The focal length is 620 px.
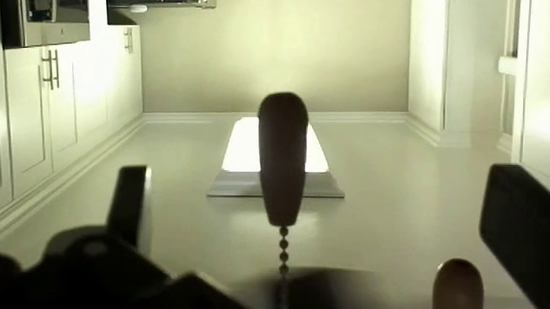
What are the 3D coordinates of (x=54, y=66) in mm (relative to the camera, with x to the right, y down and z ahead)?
(-905, -360, 2441)

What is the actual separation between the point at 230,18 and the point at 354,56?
0.871 metres

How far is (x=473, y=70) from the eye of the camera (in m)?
3.567

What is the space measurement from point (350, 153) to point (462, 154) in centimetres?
57.3

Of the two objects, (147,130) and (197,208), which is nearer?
(197,208)

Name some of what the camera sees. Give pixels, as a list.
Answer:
- longer cord (283, 246)

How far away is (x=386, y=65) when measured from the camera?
4.200m

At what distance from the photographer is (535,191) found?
0.150 m

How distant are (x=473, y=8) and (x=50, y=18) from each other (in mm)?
2331

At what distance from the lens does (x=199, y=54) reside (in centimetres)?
412.0

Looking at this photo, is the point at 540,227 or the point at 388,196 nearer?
the point at 540,227

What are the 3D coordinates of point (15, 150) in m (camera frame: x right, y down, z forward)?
(-0.894, -0.012, 2.046)

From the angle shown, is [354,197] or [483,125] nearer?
[354,197]

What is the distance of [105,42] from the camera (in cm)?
325.2

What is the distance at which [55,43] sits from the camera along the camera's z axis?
2.319 meters

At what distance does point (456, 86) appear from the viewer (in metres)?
3.575

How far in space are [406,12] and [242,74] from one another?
1.154m

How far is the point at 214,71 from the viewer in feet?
13.595
